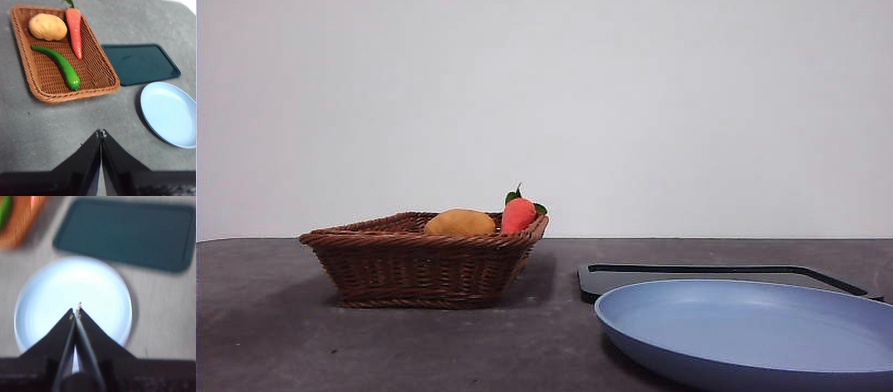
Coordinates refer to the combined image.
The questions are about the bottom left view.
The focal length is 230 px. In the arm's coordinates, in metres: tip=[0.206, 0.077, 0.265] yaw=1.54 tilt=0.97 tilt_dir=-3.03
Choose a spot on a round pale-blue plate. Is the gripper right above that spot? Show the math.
Round pale-blue plate: at (41, 301)
Where the gripper would land: (109, 386)
Gap right in the picture ≈ -0.114 m
Gap up in the picture ≈ 0.143 m
Picture right, in the arm's axes = (cos(yaw), sin(yaw)) = (cos(1.54), sin(1.54)) = (0.031, 1.000)
Picture up, in the arm's axes = (-sin(yaw), cos(yaw)) = (-1.000, 0.031)
Move = gap right * picture right + gap up * picture up = -0.114 * (0.031, 1.000) + 0.143 * (-1.000, 0.031) = (-0.147, -0.110) m
Target = tip + move = (0.206, 0.077) + (-0.147, -0.110) = (0.059, -0.033) m
Distance to move = sqrt((-0.147)^2 + (-0.110)^2) = 0.184 m
Lined up (within 0.02 m)? 0.184 >= 0.02, so no
